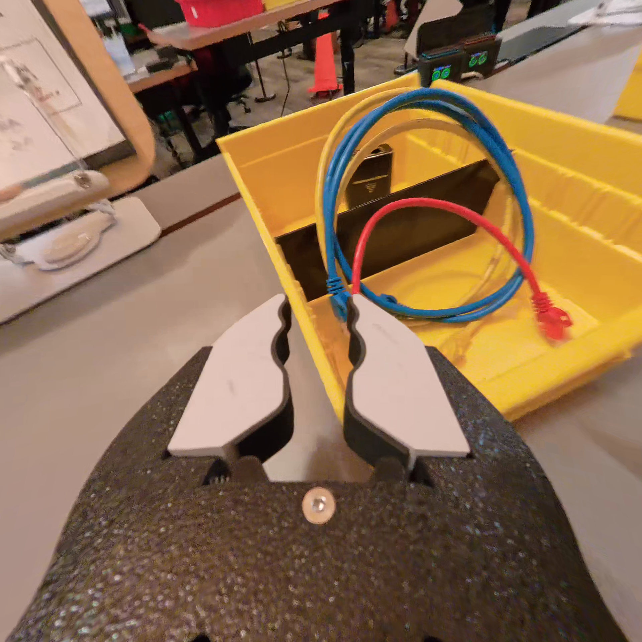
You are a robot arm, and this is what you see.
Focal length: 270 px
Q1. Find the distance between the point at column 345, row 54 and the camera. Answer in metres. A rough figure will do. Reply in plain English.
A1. About 1.79 metres.

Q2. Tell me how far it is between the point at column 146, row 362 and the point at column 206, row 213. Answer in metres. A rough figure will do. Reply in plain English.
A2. Approximately 0.23 metres.

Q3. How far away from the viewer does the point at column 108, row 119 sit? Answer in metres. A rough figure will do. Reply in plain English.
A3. Somewhere near 0.24 metres.

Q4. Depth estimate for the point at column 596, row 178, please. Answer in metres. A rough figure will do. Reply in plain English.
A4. It's 0.17 metres away.

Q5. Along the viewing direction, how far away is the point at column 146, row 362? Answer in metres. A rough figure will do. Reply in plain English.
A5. Roughly 0.24 metres.

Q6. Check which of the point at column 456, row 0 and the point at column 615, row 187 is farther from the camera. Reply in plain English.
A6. The point at column 456, row 0 is further away.

